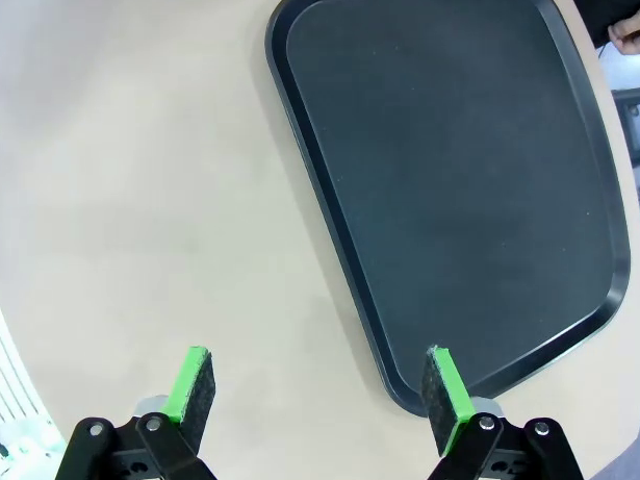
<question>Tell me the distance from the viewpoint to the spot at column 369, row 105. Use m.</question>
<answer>0.248 meters.</answer>
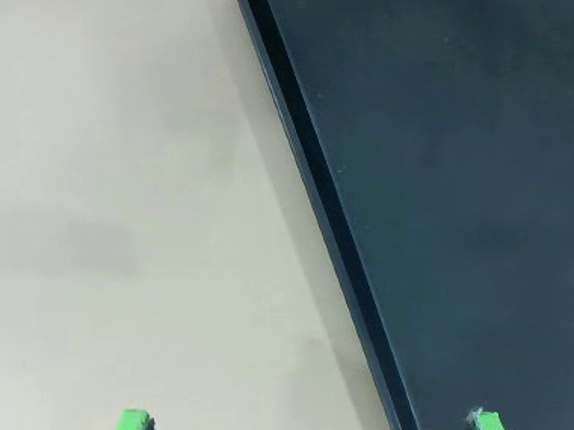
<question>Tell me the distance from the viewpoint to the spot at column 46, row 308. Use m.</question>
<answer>0.249 meters.</answer>
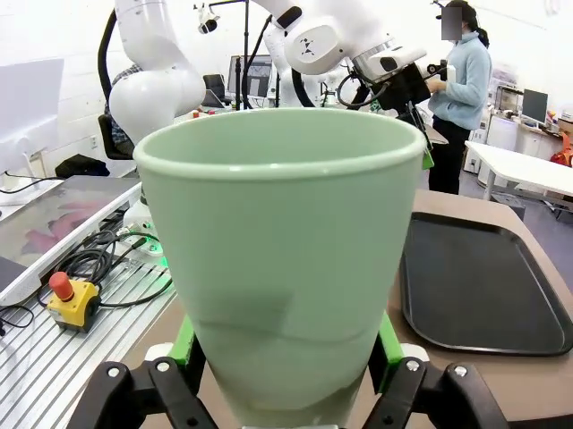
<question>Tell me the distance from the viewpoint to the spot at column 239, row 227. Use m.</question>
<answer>0.061 meters.</answer>
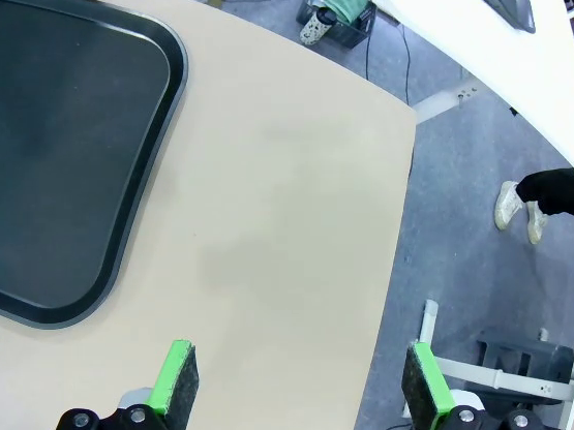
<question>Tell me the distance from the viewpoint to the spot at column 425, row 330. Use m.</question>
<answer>1.377 meters.</answer>
